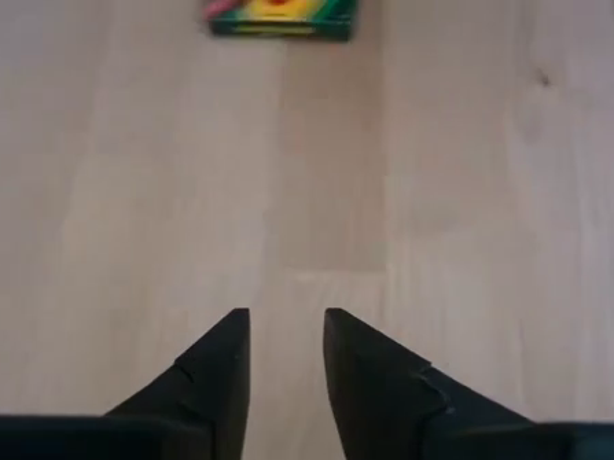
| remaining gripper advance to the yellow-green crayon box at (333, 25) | 14 cm |
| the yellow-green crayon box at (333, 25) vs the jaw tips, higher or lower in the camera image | higher |
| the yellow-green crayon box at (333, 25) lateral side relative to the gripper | right |
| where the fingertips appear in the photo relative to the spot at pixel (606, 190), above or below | below |
